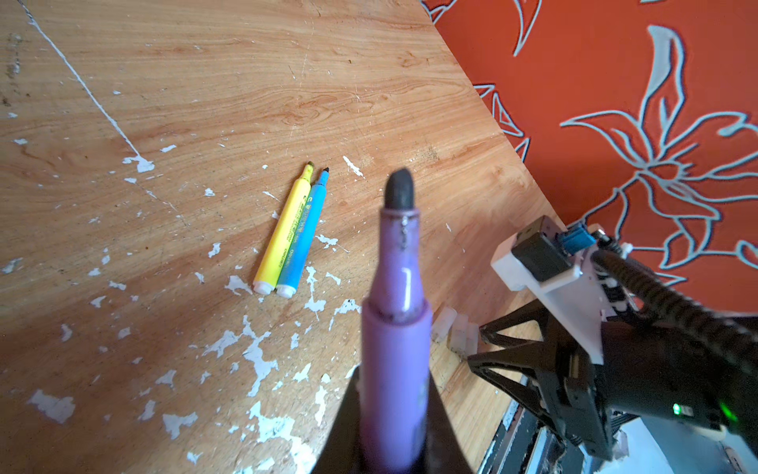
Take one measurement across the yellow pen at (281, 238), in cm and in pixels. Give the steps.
Actual size ≈ 12.1 cm
Endpoints: (260, 293), (312, 163)
Size in pixels = √((312 - 260)² + (293 - 163)²) = 140 px
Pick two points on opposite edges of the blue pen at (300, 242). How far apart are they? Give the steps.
Actual size ≈ 12.1 cm
Endpoints: (283, 296), (326, 167)
Size in pixels = √((326 - 283)² + (296 - 167)²) = 136 px
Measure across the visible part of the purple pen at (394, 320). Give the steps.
Actual size ≈ 1.4 cm
Endpoints: (361, 319), (431, 322)
Size in pixels = √((431 - 361)² + (322 - 319)²) = 70 px
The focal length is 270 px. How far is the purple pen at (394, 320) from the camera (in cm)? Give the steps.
Depth = focal length × actual size / size in pixels = 270 × 1.4 / 70 = 5.4 cm
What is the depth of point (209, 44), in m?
0.259
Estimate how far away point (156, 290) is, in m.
0.172
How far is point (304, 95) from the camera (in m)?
0.297
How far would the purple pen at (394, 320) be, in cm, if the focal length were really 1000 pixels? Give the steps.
Depth = focal length × actual size / size in pixels = 1000 × 1.4 / 70 = 20.0 cm
